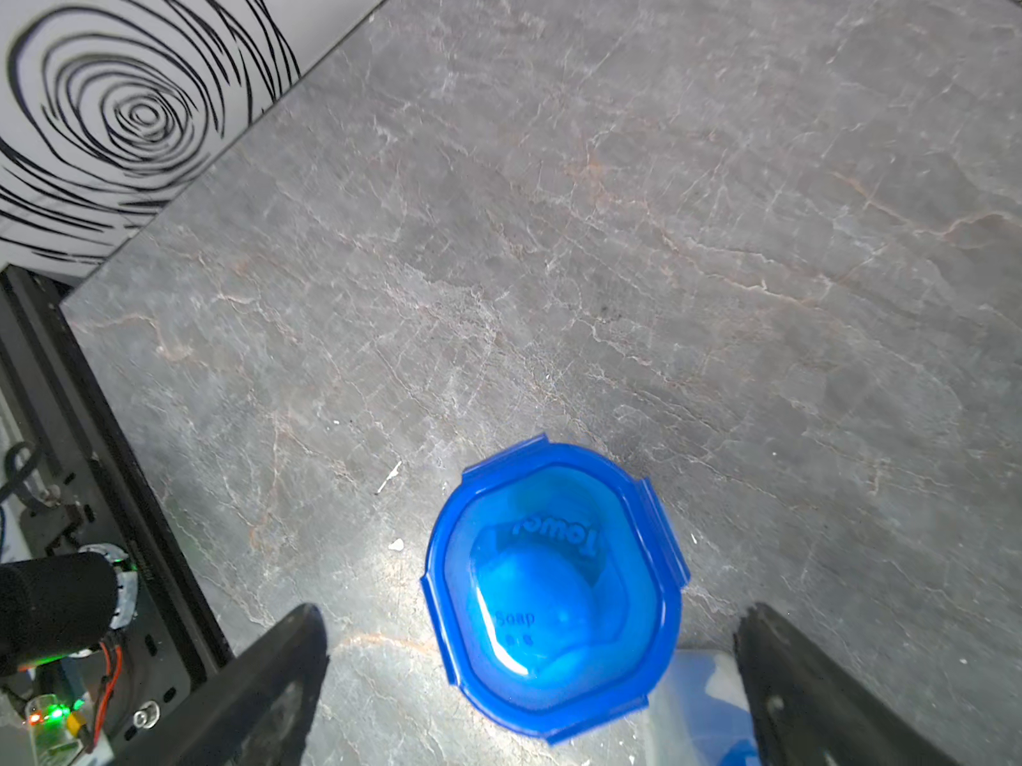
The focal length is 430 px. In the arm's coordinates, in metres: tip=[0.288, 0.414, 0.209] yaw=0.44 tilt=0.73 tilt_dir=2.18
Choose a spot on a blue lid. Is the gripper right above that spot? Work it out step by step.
Blue lid: at (554, 581)
Going straight down, the gripper lands at: (559, 586)
Error right in the picture ≈ -0.003 m
Error up in the picture ≈ 0.001 m
Picture right, in the arm's axes = (cos(yaw), sin(yaw)) = (cos(0.44), sin(0.44)) = (0.905, 0.426)
Picture up, in the arm's axes = (-sin(yaw), cos(yaw)) = (-0.426, 0.905)
Move = error right · picture right + error up · picture up = -0.003 · (0.905, 0.426) + 0.001 · (-0.426, 0.905) = (-0.003, 0.000) m
New position = tip + move = (0.288, 0.414) + (-0.003, 0.000) = (0.285, 0.414) m
Length of the move = √((-0.003)² + 0.000²) = 0.003 m
Lined up (within 0.02 m)? 0.003 < 0.02, so yes
